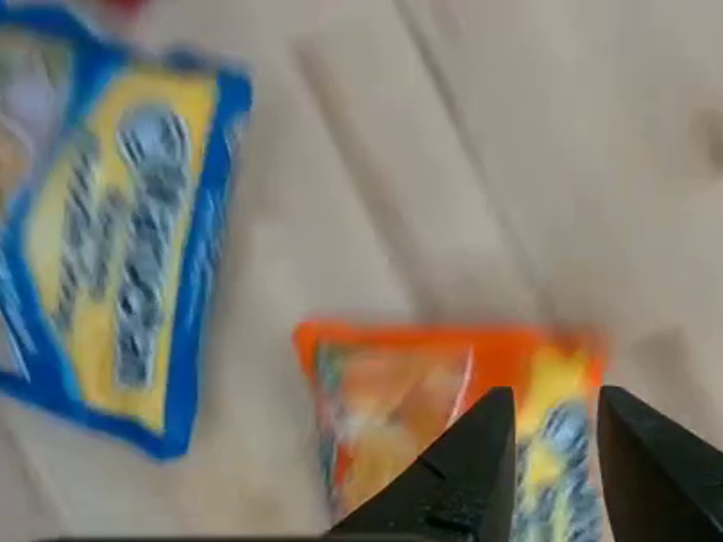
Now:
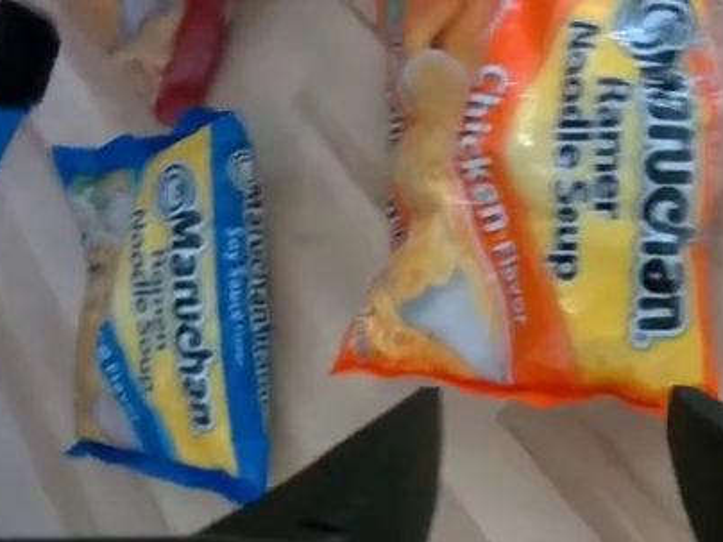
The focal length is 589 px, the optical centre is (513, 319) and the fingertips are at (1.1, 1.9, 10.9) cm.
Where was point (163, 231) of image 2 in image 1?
[127, 174]
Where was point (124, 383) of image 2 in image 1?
[24, 313]
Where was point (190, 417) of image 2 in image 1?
[117, 370]
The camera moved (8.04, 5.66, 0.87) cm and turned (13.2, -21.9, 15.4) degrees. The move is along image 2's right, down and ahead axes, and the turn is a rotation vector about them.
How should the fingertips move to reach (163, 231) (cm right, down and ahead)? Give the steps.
In image 1: (127, 174)
Lens distortion: small
Without the rotation = (127, 174) rotated by (-13.2, 21.9, -15.4) degrees = (393, 386)
Parallax in x = 393 − 163 = 230 px
Pixels from centre = 393 − 513 = -120 px
Depth = (focal length × move right − pixels from centre × move ahead) / parallax = (589 × 8.04 − (-120) × 0.87) / 230 = (4735.56 − (-104.4)) / 230 = 4839.96 / 230 = 21.0 cm
Right of the camera = (x − centre x) × depth / focal length = (163 − 513) × 21.0 / 589 = -12.5 cm
Down from the camera = (y − centre y) × depth / focal length = (231 − 319) × 21.0 / 589 = -3.1 cm
Offset = (right, down, depth) − fingertips = (-12.5, -3.1, 21.0) − (1.1, 1.9, 10.9) = (-13.6, -5.0, 10.1) cm
Between the fingers? no
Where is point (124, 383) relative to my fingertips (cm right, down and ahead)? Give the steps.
In image 1: (24, 313)
Lens distortion: small
Without the rotation = (24, 313) rotated by (-13.2, 21.9, -15.4) degrees = (340, 523)
Parallax in x = 340 − 124 = 216 px
Pixels from centre = 340 − 513 = -173 px
Depth = (focal length × move right − pixels from centre × move ahead) / parallax = (589 × 8.04 − (-173) × 0.87) / 216 = (4735.56 − (-150.51)) / 216 = 4886.07 / 216 = 22.6 cm
Right of the camera ≈ -15.1 cm
Down from the camera ≈ 2.5 cm
Offset = (right, down, depth) − fingertips = (-15.1, 2.5, 22.6) − (1.1, 1.9, 10.9) = (-16.2, 0.6, 11.7) cm
Between the fingers? no
